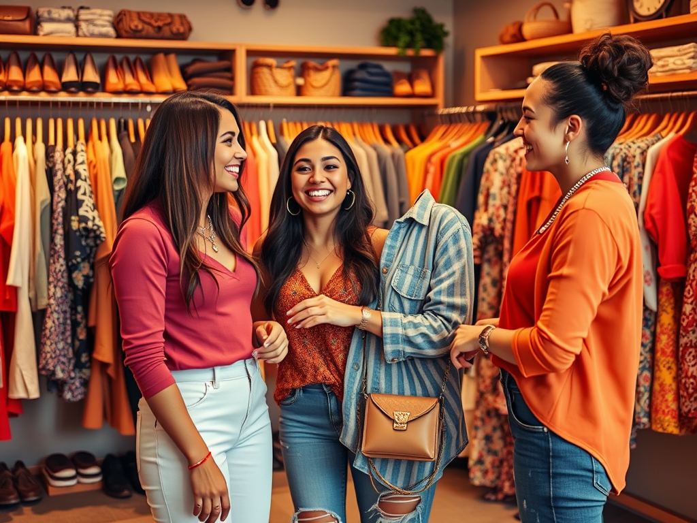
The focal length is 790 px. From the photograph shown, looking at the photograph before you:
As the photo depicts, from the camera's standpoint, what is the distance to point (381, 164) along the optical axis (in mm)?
4344

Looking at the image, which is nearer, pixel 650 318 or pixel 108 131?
pixel 650 318

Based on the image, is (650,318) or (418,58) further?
(418,58)

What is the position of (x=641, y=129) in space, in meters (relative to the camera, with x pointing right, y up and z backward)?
(1.27, 0.58, -3.43)

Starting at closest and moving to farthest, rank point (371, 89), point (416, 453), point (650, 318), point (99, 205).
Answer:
point (416, 453) < point (650, 318) < point (99, 205) < point (371, 89)

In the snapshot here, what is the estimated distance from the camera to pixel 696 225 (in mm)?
2986

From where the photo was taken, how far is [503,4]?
4.57 meters

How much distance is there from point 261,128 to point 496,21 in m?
1.55

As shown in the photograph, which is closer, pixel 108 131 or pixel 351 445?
pixel 351 445

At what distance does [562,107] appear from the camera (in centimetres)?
180

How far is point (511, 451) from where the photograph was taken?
377 centimetres

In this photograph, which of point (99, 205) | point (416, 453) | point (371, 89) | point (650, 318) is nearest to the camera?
point (416, 453)

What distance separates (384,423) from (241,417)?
1.27 ft

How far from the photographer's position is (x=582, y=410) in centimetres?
172

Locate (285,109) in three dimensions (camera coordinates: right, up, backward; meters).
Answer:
(-0.38, 0.91, -4.75)

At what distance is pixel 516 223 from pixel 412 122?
1767mm

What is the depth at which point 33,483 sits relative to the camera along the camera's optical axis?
4.02 meters

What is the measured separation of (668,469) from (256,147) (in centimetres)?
257

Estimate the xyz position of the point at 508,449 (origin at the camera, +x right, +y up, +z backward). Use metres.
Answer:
(0.77, -0.91, -3.80)

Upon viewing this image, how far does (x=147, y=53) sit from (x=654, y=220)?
2.85 meters

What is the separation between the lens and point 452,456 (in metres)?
2.12

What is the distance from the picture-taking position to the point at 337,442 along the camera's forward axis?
2166mm

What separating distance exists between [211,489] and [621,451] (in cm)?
91
